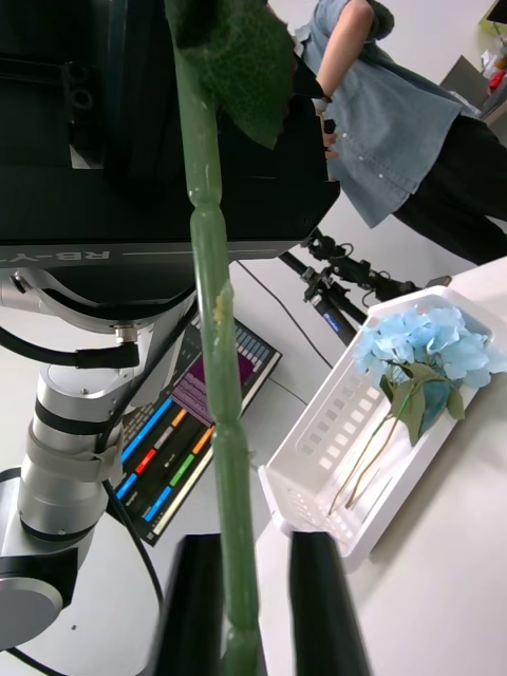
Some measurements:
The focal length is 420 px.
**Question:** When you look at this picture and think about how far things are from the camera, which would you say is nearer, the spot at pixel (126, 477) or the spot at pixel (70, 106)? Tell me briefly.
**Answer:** The spot at pixel (70, 106), by the look of it.

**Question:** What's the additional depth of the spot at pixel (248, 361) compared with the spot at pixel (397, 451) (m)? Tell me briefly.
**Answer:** 1.62 meters more distance.

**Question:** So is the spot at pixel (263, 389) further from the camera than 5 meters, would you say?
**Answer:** No

